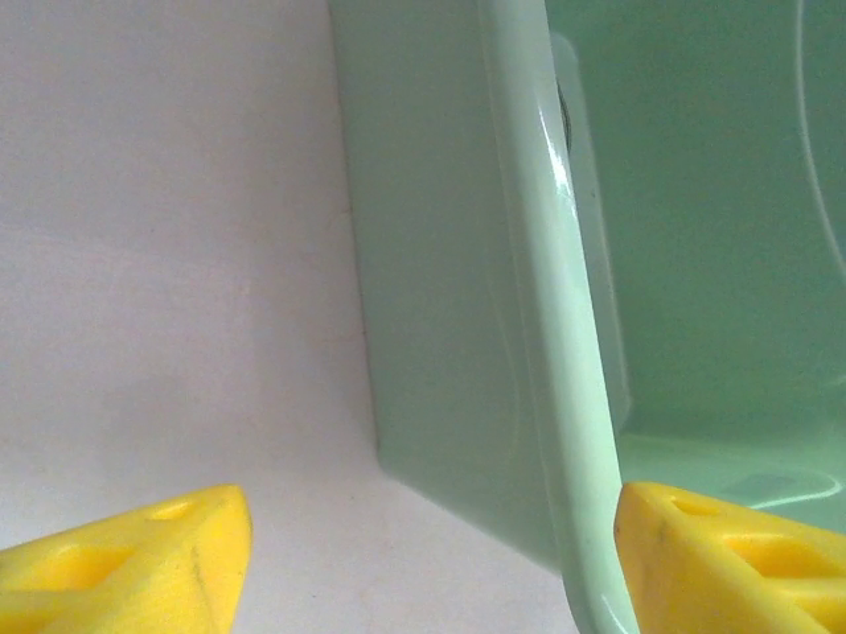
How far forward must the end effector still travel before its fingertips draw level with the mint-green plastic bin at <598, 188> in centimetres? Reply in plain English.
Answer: I'd say 33.0 cm.
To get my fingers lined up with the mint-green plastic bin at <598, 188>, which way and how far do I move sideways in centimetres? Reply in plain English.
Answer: Probably 12.9 cm to the right.
